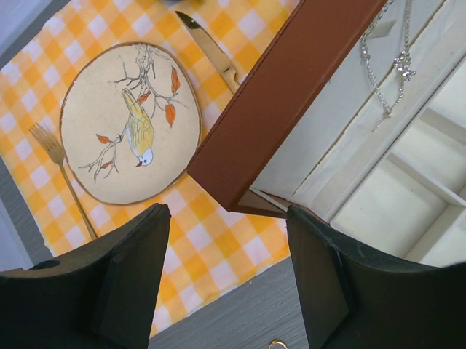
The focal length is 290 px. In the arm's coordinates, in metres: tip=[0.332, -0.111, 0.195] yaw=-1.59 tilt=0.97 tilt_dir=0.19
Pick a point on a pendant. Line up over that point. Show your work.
Pendant: pixel (403, 61)
Where the gripper would land: (274, 202)
Error right in the image ≈ 0.104 m
Error up in the image ≈ 0.099 m
Image right, in the arm's axes = (cos(yaw), sin(yaw)) = (cos(-1.59), sin(-1.59)) = (-0.019, -1.000)
Image up, in the arm's axes = (-sin(yaw), cos(yaw)) = (1.000, -0.019)
Move = error right * image right + error up * image up = 0.104 * (-0.019, -1.000) + 0.099 * (1.000, -0.019) = (0.097, -0.106) m
Target = tip + move = (0.332, -0.111) + (0.097, -0.106) = (0.429, -0.217) m
Distance to move = sqrt(0.097^2 + (-0.106)^2) = 0.144 m
Already lined up (within 0.02 m)? 0.144 >= 0.02, so no
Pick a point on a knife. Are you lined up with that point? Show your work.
Knife: pixel (220, 61)
Where the gripper would land: (274, 202)
Error right in the image ≈ -0.060 m
Error up in the image ≈ 0.167 m
Image right, in the arm's axes = (cos(yaw), sin(yaw)) = (cos(-1.59), sin(-1.59)) = (-0.019, -1.000)
Image up, in the arm's axes = (-sin(yaw), cos(yaw)) = (1.000, -0.019)
Move = error right * image right + error up * image up = -0.060 * (-0.019, -1.000) + 0.167 * (1.000, -0.019) = (0.168, 0.057) m
Target = tip + move = (0.332, -0.111) + (0.168, 0.057) = (0.500, -0.054) m
Distance to move = sqrt(0.168^2 + 0.057^2) = 0.177 m
Lined up (within 0.02 m)? 0.177 >= 0.02, so no
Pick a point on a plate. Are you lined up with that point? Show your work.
Plate: pixel (129, 119)
Where the gripper would land: (274, 202)
Error right in the image ≈ -0.180 m
Error up in the image ≈ 0.104 m
Image right, in the arm's axes = (cos(yaw), sin(yaw)) = (cos(-1.59), sin(-1.59)) = (-0.019, -1.000)
Image up, in the arm's axes = (-sin(yaw), cos(yaw)) = (1.000, -0.019)
Move = error right * image right + error up * image up = -0.180 * (-0.019, -1.000) + 0.104 * (1.000, -0.019) = (0.107, 0.178) m
Target = tip + move = (0.332, -0.111) + (0.107, 0.178) = (0.439, 0.067) m
Distance to move = sqrt(0.107^2 + 0.178^2) = 0.208 m
Lined up (within 0.02 m)? 0.208 >= 0.02, so no
